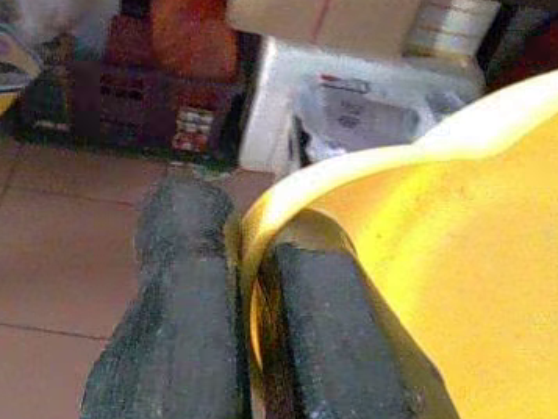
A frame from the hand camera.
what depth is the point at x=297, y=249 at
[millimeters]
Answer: 80 millimeters.
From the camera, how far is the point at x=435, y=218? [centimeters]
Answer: 13.7 centimeters.
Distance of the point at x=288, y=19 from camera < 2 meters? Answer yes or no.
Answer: Yes.
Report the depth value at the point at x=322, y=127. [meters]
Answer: 0.951 meters.
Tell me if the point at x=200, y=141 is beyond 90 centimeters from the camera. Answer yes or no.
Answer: Yes.
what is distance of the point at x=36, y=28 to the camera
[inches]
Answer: 38.7 inches.
